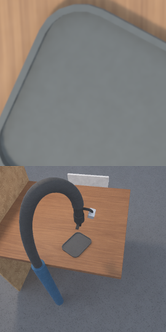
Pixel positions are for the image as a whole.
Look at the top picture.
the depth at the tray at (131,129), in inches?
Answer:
13.3
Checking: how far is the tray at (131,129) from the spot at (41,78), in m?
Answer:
0.079
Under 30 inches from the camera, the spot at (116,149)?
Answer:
yes
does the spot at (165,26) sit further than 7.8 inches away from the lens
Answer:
yes
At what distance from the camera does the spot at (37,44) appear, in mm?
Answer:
327
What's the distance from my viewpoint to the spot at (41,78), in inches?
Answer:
13.4
